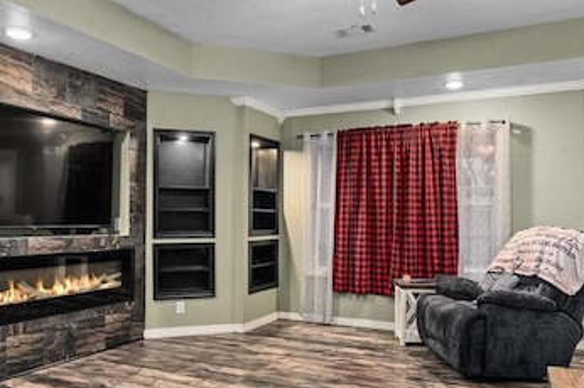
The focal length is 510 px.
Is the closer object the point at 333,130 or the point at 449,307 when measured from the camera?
the point at 449,307

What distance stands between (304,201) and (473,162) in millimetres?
1868

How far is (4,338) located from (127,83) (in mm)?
2448

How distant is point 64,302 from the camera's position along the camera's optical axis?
4.22 meters

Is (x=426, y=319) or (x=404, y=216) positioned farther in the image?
(x=404, y=216)

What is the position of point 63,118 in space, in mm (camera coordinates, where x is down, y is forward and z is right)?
(-614, 4316, -1895)

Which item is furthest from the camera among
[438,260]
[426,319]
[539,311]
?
[438,260]

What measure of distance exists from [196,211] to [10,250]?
195 centimetres

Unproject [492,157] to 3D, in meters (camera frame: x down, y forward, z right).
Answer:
(-0.35, 5.02, 1.96)

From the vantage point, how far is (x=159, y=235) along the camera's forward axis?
5.13m

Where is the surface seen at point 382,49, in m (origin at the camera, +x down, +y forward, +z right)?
(-1.32, 4.79, 0.83)

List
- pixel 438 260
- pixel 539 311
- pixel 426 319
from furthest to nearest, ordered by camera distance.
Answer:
pixel 438 260 > pixel 426 319 > pixel 539 311

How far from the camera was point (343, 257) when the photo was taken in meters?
5.65

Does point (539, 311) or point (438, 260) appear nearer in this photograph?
point (539, 311)

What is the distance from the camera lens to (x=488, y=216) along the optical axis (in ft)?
16.4

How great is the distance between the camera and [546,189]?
488 centimetres

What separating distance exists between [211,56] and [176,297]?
2.37 meters

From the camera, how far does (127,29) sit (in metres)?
3.94

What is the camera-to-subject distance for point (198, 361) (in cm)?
418

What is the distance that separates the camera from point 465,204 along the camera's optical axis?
509 centimetres

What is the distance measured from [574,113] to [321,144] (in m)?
2.52

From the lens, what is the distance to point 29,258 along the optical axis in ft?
13.3

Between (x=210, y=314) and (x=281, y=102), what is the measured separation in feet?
7.85
